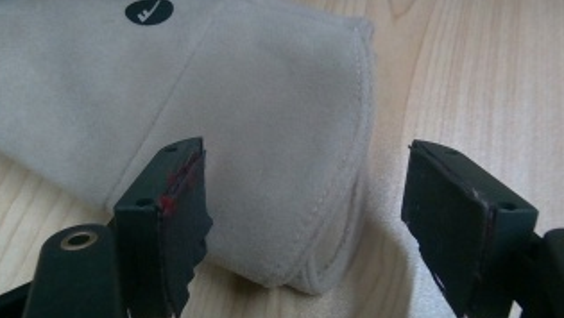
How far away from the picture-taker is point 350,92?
108mm

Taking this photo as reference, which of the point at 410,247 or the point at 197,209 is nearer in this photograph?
the point at 197,209

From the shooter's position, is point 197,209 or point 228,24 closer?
point 197,209

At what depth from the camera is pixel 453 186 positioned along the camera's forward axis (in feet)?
0.25

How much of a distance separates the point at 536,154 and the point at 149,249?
119 millimetres

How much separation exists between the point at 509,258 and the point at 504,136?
0.07 meters

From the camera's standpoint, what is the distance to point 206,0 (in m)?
0.14

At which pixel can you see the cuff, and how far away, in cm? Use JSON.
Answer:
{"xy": [276, 163], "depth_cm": 9.6}

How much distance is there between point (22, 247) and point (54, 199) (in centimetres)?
1.8

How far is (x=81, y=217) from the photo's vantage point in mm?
100

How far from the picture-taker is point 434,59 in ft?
0.46

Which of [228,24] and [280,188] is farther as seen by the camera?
[228,24]

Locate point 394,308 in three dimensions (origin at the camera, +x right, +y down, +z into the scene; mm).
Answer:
(30, 40, 104)

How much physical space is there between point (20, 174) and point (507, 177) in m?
0.15

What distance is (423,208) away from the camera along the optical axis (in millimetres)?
88

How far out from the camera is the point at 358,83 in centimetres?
11.1

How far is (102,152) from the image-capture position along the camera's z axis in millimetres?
100

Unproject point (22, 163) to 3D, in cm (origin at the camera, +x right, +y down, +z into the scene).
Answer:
(-7.0, 0.1, 10.2)
